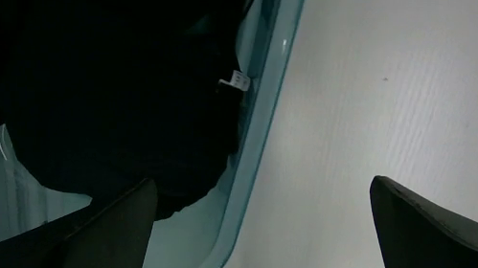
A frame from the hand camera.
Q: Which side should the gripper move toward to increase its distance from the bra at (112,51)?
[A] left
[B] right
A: B
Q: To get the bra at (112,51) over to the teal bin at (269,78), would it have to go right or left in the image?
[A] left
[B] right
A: B
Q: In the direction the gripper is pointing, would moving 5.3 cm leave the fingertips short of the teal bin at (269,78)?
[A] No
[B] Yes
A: B
